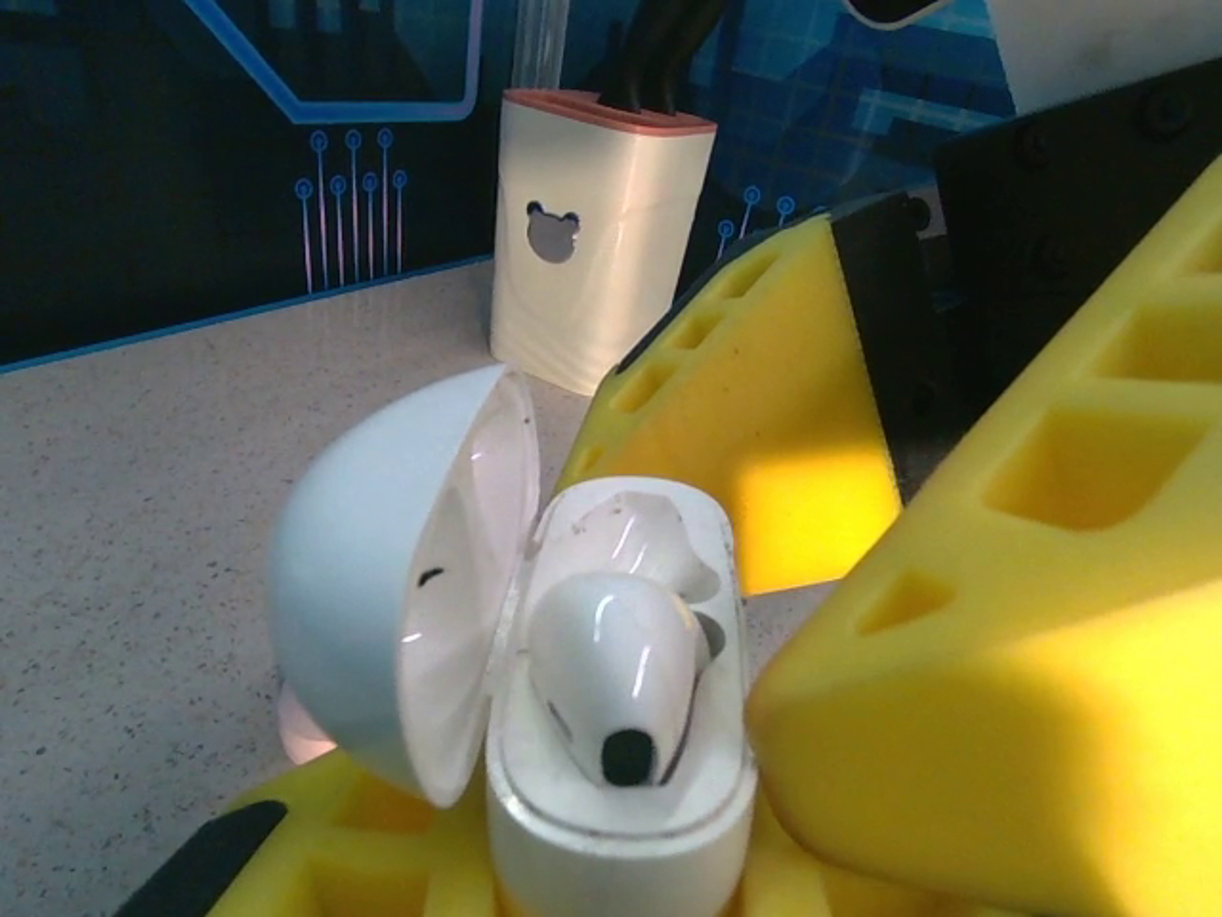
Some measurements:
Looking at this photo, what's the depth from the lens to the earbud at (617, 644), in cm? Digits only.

5.2

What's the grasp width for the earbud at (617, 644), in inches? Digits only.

0.5

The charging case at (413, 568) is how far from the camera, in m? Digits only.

0.050

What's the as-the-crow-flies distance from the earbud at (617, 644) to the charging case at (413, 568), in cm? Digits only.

1.5

